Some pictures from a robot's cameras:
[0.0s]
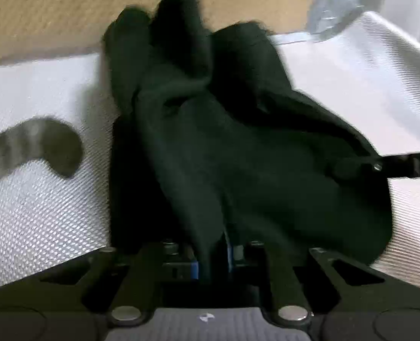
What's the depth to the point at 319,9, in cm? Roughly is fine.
69
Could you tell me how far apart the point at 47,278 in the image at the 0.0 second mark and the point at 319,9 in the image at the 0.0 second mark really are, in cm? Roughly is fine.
88
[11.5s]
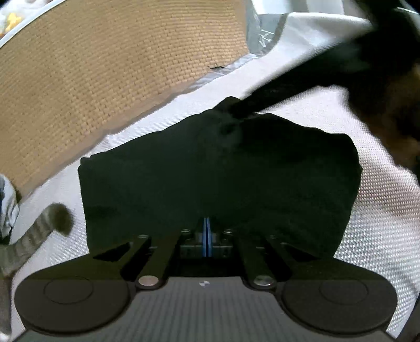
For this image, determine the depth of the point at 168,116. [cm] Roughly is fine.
43
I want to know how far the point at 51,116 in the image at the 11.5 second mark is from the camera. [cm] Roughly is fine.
36
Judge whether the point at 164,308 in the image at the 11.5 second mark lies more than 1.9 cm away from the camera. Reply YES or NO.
YES
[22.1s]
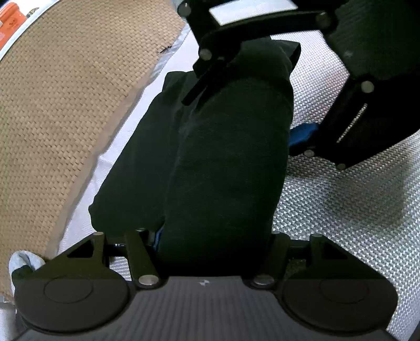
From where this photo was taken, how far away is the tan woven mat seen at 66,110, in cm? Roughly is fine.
40
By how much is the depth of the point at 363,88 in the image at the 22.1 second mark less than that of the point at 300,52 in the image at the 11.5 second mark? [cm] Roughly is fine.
39
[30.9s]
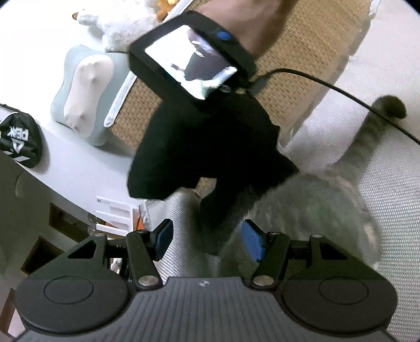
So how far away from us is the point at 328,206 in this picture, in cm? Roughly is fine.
17
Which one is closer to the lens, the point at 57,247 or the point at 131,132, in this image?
point at 131,132
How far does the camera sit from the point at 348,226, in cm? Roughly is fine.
15
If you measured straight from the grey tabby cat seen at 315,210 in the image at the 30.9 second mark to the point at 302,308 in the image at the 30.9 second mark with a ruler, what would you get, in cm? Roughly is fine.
14
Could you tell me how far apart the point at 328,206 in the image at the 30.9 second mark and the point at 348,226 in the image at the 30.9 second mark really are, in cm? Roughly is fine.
3
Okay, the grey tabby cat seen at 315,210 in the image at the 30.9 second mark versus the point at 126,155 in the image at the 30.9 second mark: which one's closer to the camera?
grey tabby cat seen at 315,210 in the image at the 30.9 second mark
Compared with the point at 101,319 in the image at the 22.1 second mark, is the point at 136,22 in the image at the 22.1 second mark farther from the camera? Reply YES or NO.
YES
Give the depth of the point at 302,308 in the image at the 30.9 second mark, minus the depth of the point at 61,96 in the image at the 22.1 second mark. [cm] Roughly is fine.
-34
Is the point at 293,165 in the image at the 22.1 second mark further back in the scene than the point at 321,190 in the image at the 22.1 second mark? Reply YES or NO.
YES
